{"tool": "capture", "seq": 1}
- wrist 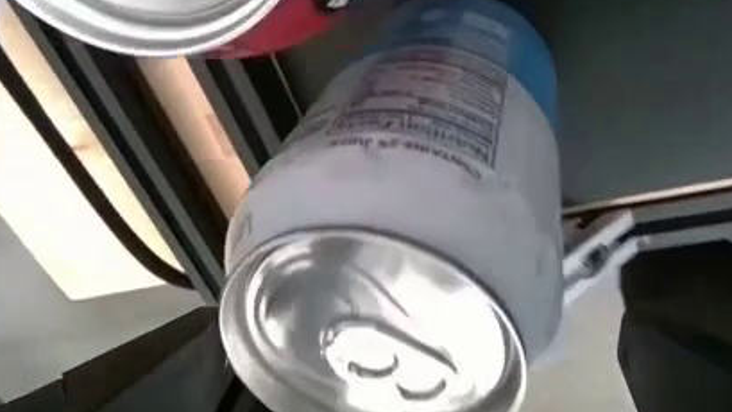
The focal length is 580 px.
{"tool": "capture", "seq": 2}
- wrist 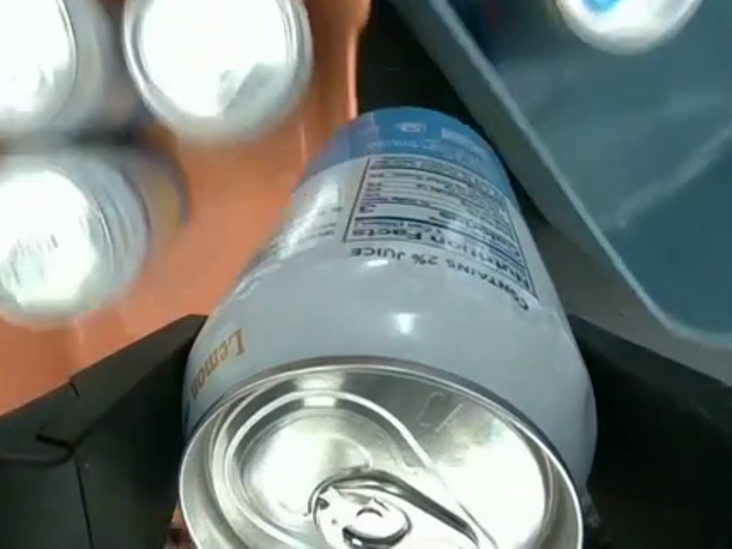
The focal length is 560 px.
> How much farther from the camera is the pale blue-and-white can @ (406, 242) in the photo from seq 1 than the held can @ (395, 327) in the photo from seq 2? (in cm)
2.1cm.
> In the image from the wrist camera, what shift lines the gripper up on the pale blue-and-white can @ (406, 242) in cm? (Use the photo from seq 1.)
Left by 0.4cm, then up by 2.2cm.
